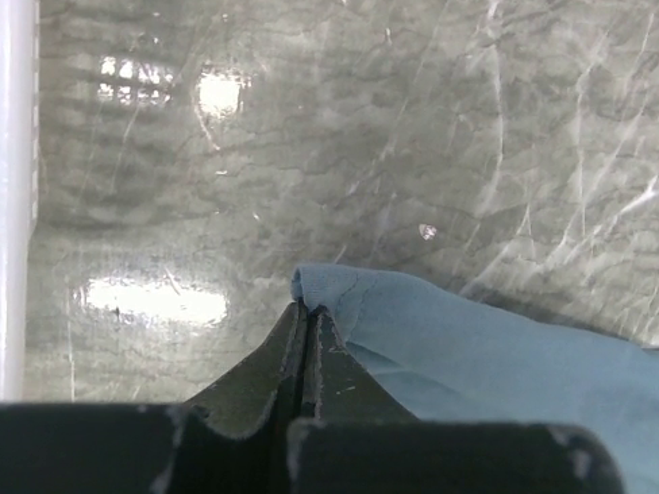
Q1. how far is point column 351, row 157 from point column 607, row 312 in real life
(1) 13.3 centimetres
(2) 6.3 centimetres
A1. 1

Q2. How far is point column 607, row 312 from me, looking through this camera?
(1) 23.1 centimetres
(2) 50.3 centimetres
(3) 10.6 centimetres
A2. 1

Q3. I need to know which is nearer the camera, point column 351, row 365 or point column 351, row 157.
(1) point column 351, row 365
(2) point column 351, row 157
A3. 1

Q4. Along the viewing direction, how far away is point column 315, row 155?
(1) 212.9 centimetres
(2) 44.4 centimetres
(3) 97.2 centimetres
(4) 20.3 centimetres
A4. 4

Q5. How far from the camera would you say point column 150, row 207 is?
(1) 12.8 centimetres
(2) 20.1 centimetres
(3) 31.7 centimetres
A5. 2

Q6. How far back from the lens is point column 158, row 371?
(1) 10.7 centimetres
(2) 21.8 centimetres
A6. 2

Q7. Please tell me the depth of point column 574, row 247 as seen from the camera.
(1) 22.2 centimetres
(2) 12.0 centimetres
A7. 1

